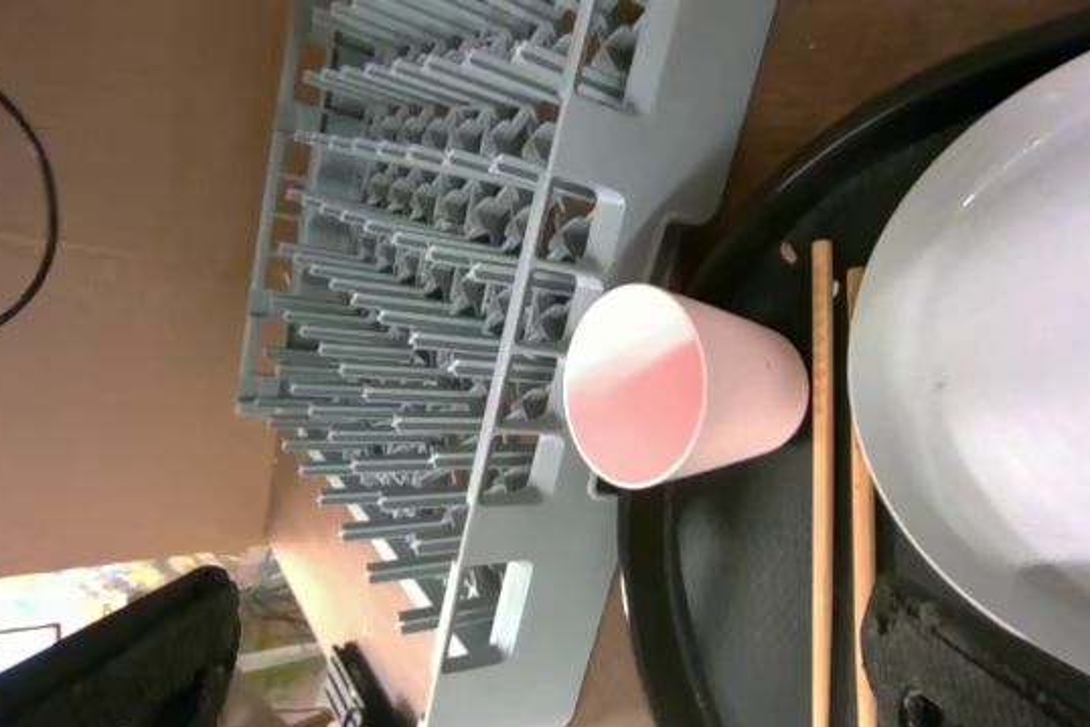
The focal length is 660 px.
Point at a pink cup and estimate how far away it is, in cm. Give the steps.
Position in the image: (685, 383)
Endpoints: (565, 405), (790, 344)
Span in pixels = √((790 - 565)² + (405 - 344)²) = 233 px
Physical span ≈ 9.8 cm
Depth = focal length · physical span / span in pixels = 660 · 9.8 / 233 = 27.8 cm
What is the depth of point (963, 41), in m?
0.25
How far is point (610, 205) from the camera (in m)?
0.30
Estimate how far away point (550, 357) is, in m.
0.31
